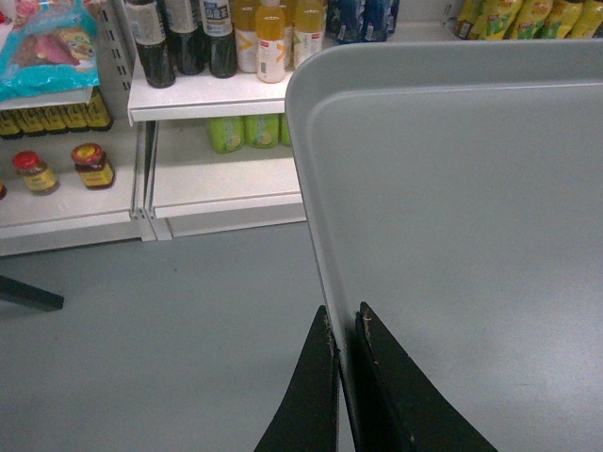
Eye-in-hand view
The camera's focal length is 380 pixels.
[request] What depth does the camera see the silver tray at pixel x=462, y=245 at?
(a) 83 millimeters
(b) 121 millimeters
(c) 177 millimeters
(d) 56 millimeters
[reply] (b)
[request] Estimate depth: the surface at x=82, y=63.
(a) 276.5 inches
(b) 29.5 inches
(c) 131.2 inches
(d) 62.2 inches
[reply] (b)
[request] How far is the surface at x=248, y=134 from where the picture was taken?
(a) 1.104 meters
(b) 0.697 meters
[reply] (a)
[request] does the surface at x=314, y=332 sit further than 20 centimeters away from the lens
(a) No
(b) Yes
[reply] (a)
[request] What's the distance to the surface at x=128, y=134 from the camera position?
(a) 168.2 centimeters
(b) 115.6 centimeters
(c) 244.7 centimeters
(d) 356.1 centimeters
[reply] (b)
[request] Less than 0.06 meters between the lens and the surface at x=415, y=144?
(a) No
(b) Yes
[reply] (a)
